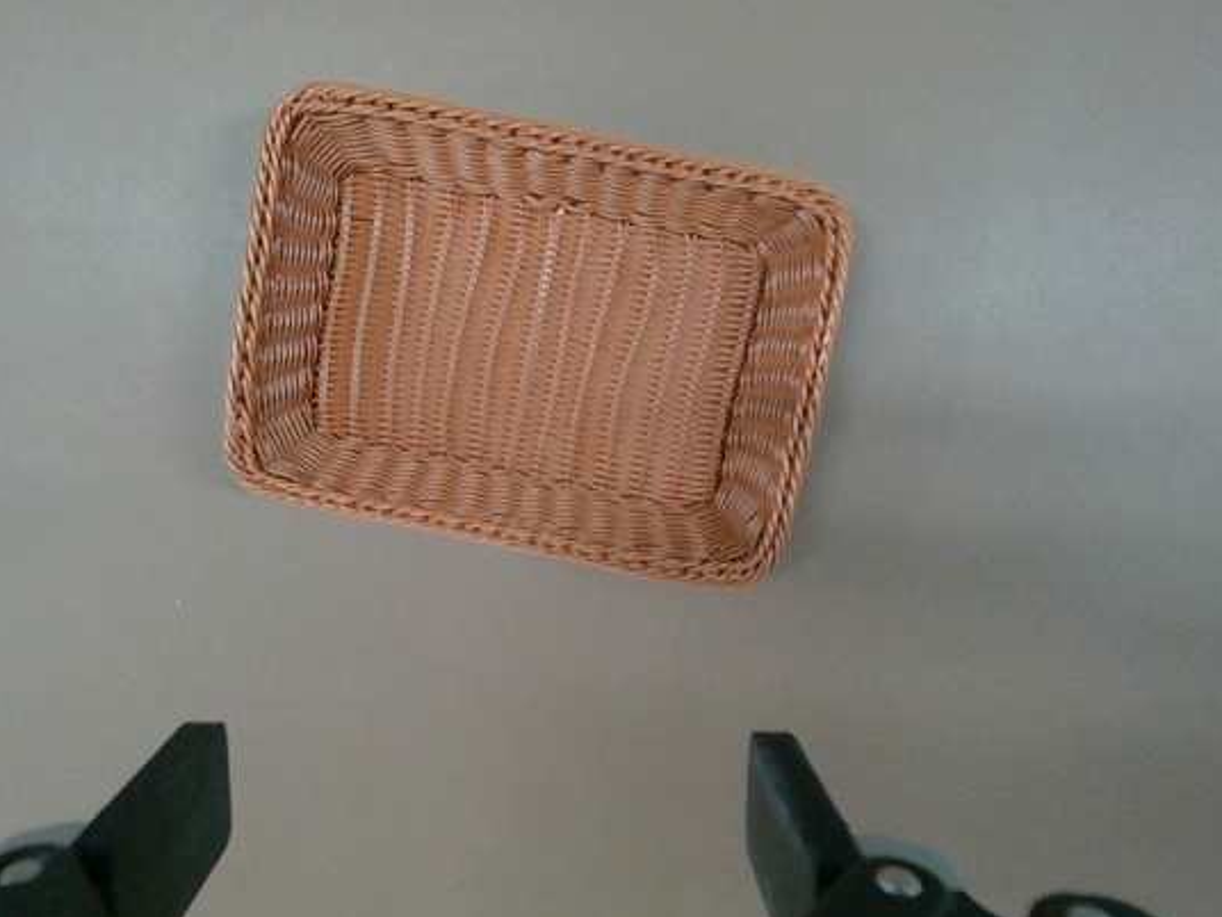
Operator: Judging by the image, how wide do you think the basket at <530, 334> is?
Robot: For the basket at <530, 334>, the width is 10 inches.
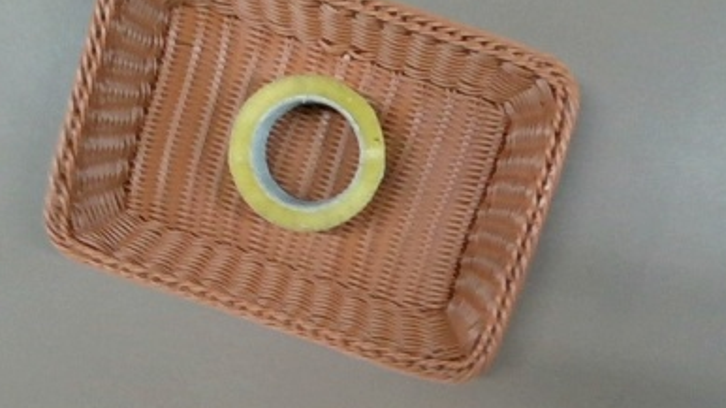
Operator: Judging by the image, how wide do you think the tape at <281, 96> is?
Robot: For the tape at <281, 96>, the width is 4 inches.
